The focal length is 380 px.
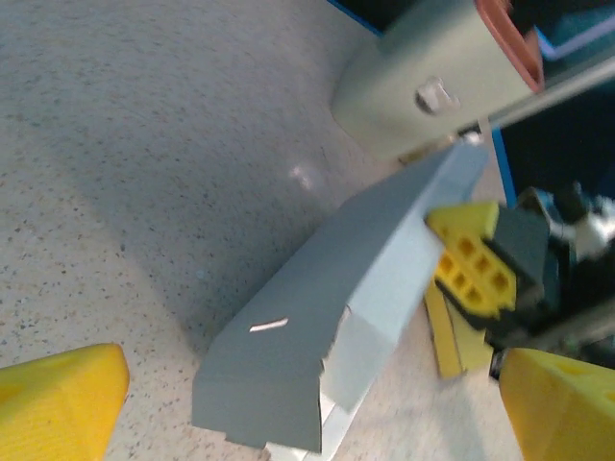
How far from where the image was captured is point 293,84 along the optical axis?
1.470ft

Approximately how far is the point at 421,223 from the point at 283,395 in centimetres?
12.0

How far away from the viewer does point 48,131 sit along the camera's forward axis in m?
0.27

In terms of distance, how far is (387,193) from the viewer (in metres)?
0.30

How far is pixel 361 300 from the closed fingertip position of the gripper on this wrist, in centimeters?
7.9

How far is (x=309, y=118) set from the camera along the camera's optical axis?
45.0cm

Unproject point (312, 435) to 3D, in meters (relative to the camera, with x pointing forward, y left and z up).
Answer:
(0.145, -0.002, -0.080)

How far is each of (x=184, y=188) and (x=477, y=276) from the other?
24.1 centimetres

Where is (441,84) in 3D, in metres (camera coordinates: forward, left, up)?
(0.391, -0.141, 0.153)

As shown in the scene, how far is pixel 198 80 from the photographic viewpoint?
363 millimetres

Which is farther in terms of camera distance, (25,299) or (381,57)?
(381,57)

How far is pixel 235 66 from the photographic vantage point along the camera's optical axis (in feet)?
1.30

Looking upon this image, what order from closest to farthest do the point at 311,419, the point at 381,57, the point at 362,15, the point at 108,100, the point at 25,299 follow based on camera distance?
1. the point at 311,419
2. the point at 25,299
3. the point at 108,100
4. the point at 381,57
5. the point at 362,15

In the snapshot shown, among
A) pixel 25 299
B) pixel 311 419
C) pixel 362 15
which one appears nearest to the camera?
pixel 311 419

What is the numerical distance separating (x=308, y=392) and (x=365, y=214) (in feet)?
0.54

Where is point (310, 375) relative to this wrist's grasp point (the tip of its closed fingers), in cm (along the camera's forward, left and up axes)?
(5.1, 0.0, -2.2)

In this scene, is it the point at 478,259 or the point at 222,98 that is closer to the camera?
the point at 478,259

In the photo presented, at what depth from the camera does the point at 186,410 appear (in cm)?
27.7

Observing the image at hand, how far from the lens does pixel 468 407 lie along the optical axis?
0.49m

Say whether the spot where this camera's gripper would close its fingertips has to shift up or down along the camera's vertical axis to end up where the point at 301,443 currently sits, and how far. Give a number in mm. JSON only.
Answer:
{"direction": "down", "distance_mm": 52}

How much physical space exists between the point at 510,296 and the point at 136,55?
0.35 metres

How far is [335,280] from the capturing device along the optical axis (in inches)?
7.99

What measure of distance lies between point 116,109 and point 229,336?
0.676 ft

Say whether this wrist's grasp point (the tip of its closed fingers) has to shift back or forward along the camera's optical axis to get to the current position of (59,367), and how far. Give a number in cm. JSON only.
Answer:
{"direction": "back", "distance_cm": 1.7}

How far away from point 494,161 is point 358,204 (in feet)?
1.85

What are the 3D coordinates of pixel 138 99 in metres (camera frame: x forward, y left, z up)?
(0.318, 0.144, 0.112)

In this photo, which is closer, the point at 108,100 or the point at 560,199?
the point at 560,199
